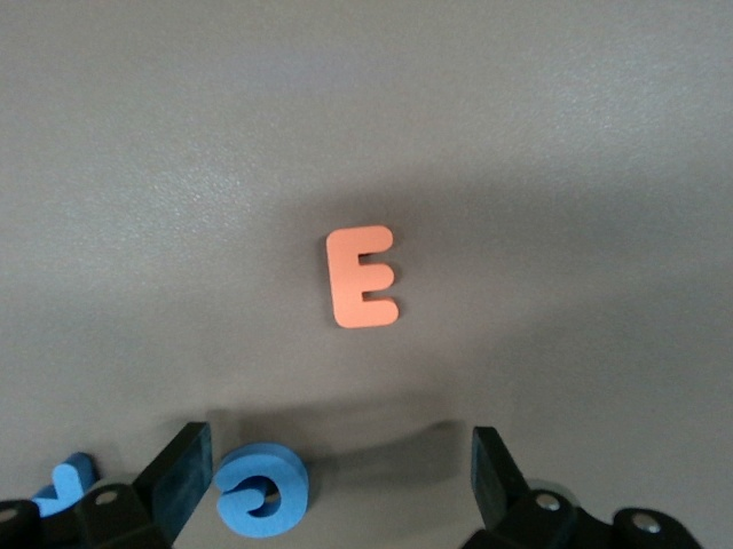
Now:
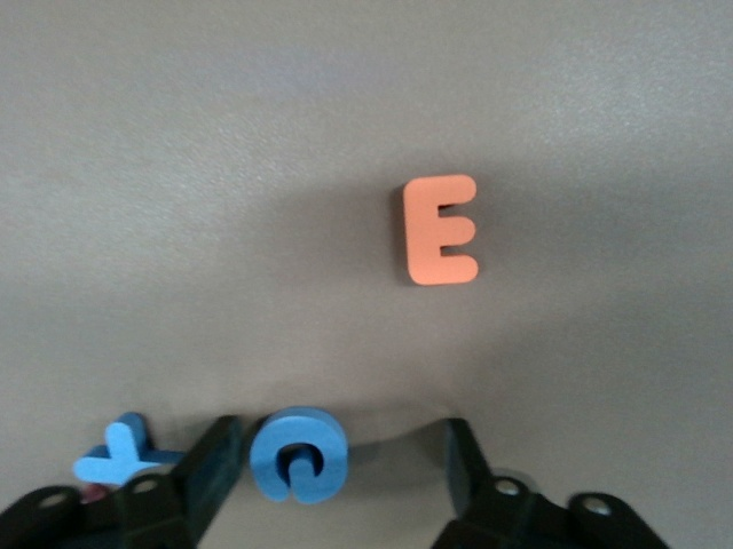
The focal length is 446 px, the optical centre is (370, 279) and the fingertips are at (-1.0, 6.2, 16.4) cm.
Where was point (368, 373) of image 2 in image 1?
[305, 409]
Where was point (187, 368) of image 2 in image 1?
[133, 410]
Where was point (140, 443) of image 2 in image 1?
[87, 482]
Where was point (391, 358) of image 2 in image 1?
[325, 395]
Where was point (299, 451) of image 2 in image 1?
[258, 485]
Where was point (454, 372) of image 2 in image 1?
[386, 407]
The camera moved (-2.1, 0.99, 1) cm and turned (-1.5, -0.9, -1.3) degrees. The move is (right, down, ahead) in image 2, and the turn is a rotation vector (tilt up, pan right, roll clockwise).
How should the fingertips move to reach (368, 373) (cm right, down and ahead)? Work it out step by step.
In image 1: (305, 409)
Lens distortion: small
Without the rotation = (305, 409) rotated by (1.5, 0.9, 1.3) degrees = (310, 395)
Shift in x = 310 - 368 = -58 px
Pixels from centre = 310 - 370 = -60 px
Depth = (focal length · move right - pixels from centre · move ahead) / shift = (446 · (-2.1) - (-60) · 1) / (-58) = (-936.6 - (-60)) / (-58) = -876.6 / (-58) = 15.1 cm
Right of the camera = (x - centre x) · depth / focal length = (368 - 370) · 15.1 / 446 = -0.1 cm
Down from the camera = (y - centre y) · depth / focal length = (373 - 279) · 15.1 / 446 = 3.2 cm
Offset = (right, down, depth) - fingertips = (-0.1, 3.2, 15.1) - (-1.0, 6.2, 16.4) = (0.9, -3.0, -1.3) cm
If I closed now, would that point be between the fingertips? no
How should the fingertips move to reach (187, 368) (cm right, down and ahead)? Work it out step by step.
In image 1: (133, 410)
Lens distortion: small
Without the rotation = (133, 410) rotated by (1.5, 0.9, 1.3) degrees = (141, 391)
Shift in x = 141 - 187 = -46 px
Pixels from centre = 141 - 370 = -229 px
Depth = (focal length · move right - pixels from centre · move ahead) / shift = (446 · (-2.1) - (-229) · 1) / (-46) = (-936.6 - (-229)) / (-46) = -707.6 / (-46) = 15.4 cm
Right of the camera = (x - centre x) · depth / focal length = (187 - 370) · 15.4 / 446 = -6.3 cm
Down from the camera = (y - centre y) · depth / focal length = (368 - 279) · 15.4 / 446 = 3.1 cm
Offset = (right, down, depth) - fingertips = (-6.3, 3.1, 15.4) - (-1.0, 6.2, 16.4) = (-5.3, -3.1, -1.0) cm
If I closed now, would that point be between the fingertips? no
